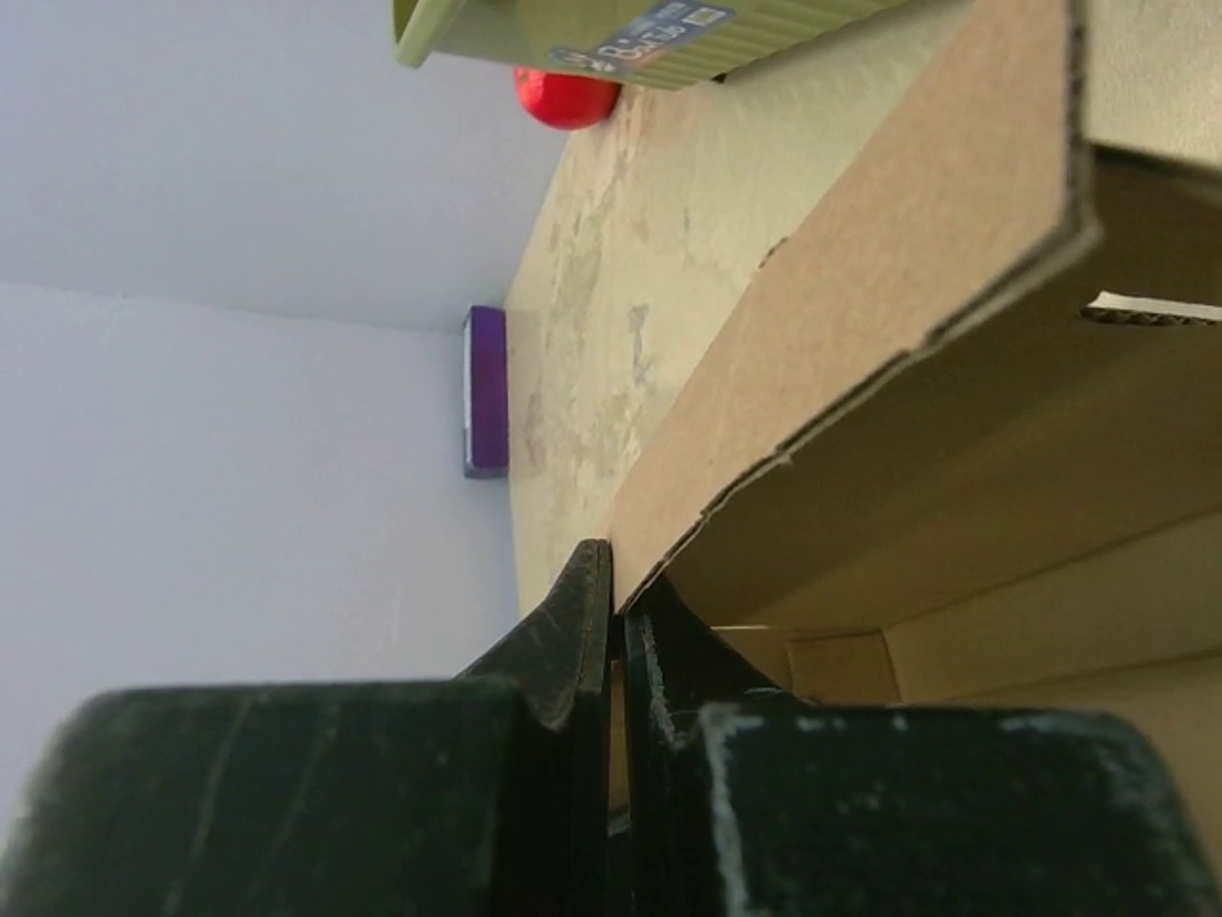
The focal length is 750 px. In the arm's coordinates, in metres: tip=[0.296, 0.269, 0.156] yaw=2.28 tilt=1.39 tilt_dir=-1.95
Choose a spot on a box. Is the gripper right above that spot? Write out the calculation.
Box: pixel (898, 325)
Where the gripper would land: (825, 565)
Error right in the picture ≈ 0.098 m
Error up in the picture ≈ 0.011 m
Picture right, in the arm's axes = (cos(yaw), sin(yaw)) = (cos(2.28), sin(2.28)) = (-0.651, 0.759)
Picture up, in the arm's axes = (-sin(yaw), cos(yaw)) = (-0.759, -0.651)
Move = error right × picture right + error up × picture up = 0.098 × (-0.651, 0.759) + 0.011 × (-0.759, -0.651) = (-0.072, 0.067) m
New position = tip + move = (0.296, 0.269) + (-0.072, 0.067) = (0.224, 0.336) m
Distance to move = √((-0.072)² + 0.067²) = 0.098 m
Lined up (within 0.02 m)? 0.098 ≥ 0.02, so no
